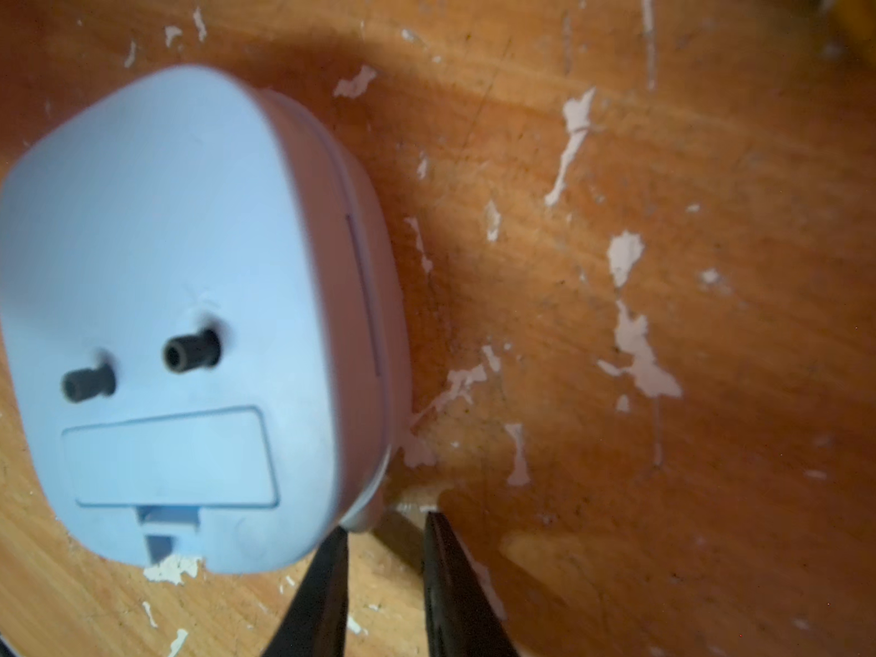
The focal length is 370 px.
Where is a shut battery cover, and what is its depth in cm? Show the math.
Pixel: (171, 455)
Edge pixels: (163, 418), (173, 505)
Size in the image = sqrt((173 - 163)^2 + (505 - 418)^2) = 88 px
Actual size: about 1.8 cm
Depth = focal length * actual size / size in the image = 370 * 1.8 / 88 = 7.6 cm
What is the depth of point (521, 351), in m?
0.09
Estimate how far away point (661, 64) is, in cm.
7.1
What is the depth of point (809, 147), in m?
0.07
